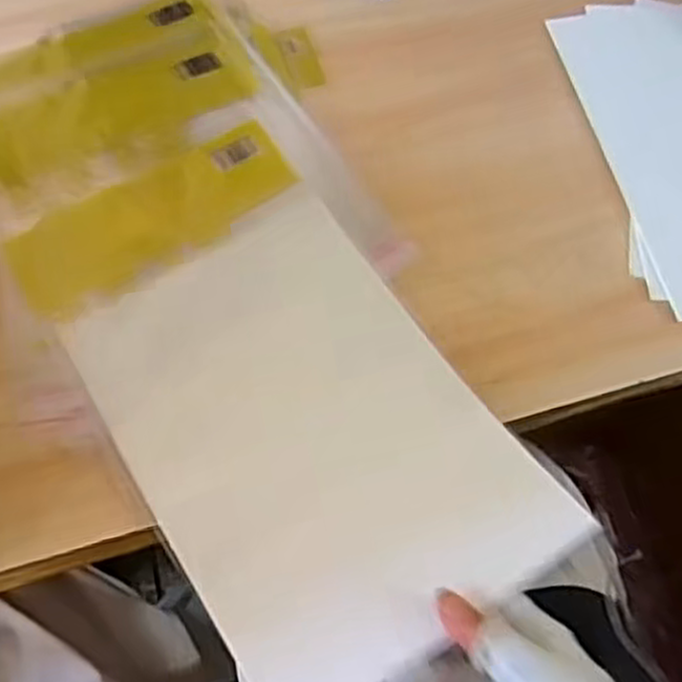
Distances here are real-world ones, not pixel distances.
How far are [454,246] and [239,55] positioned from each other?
23.1 centimetres

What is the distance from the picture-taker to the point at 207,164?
588 mm

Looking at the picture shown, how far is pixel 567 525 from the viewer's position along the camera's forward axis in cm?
47.0

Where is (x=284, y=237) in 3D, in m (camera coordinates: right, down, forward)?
(-0.042, -0.077, 0.578)

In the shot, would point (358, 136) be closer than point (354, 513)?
No

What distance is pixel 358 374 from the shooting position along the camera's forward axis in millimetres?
539

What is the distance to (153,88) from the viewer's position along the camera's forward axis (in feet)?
1.961

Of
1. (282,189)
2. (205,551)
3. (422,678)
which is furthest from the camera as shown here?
(282,189)

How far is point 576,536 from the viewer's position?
0.466 metres

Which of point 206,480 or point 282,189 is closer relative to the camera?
point 206,480

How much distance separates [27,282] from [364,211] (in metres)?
0.246

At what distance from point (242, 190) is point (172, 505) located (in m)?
0.236

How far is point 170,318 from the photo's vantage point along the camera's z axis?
547 millimetres

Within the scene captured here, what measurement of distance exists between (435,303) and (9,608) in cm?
36.4

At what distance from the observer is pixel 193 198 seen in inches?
22.86

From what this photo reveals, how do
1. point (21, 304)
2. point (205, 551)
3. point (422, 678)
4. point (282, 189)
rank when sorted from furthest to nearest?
point (282, 189) > point (21, 304) > point (205, 551) > point (422, 678)

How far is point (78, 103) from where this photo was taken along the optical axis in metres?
0.583

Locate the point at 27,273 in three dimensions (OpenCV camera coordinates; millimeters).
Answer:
(-216, -47, 533)

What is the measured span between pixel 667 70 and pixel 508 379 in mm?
325

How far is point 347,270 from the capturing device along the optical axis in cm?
56.8

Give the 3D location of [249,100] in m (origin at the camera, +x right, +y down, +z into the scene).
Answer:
(-0.072, -0.189, 0.601)

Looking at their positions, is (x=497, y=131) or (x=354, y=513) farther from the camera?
(x=497, y=131)

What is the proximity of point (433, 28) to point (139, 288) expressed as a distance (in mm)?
338
